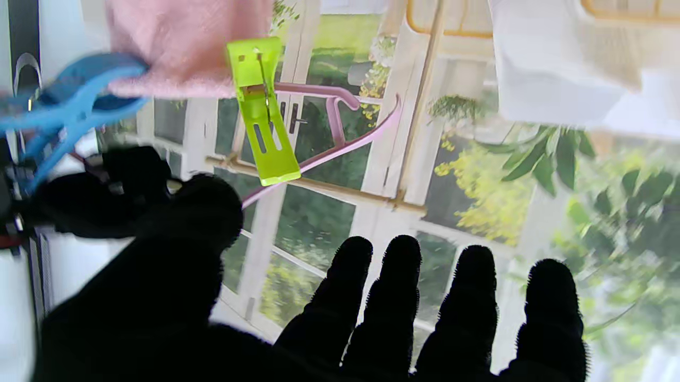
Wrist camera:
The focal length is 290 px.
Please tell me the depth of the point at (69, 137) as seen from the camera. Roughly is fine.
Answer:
0.25 m or so.
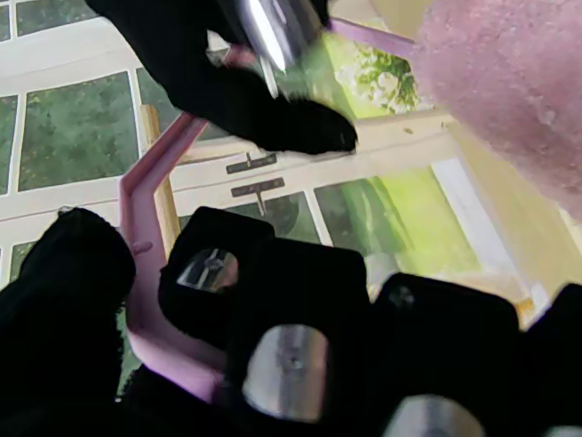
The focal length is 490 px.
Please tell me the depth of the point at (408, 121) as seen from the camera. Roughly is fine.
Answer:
0.78 m or so.
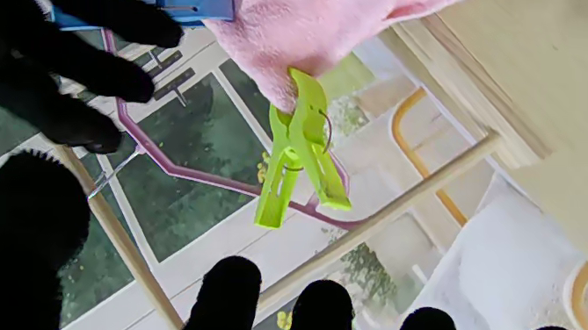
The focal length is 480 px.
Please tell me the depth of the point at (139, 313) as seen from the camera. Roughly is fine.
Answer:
0.64 m or so.
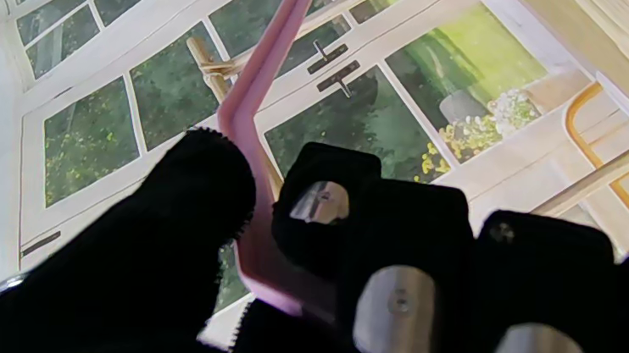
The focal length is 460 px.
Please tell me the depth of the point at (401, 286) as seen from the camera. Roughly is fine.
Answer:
0.07 m or so.
